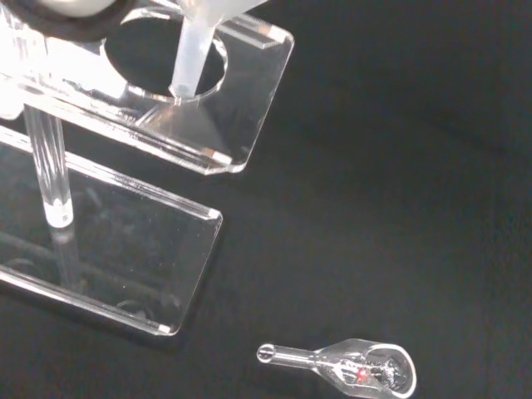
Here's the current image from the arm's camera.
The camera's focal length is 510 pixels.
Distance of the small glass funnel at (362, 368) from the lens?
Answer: 335 mm
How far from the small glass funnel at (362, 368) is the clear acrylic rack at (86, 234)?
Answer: 203 mm
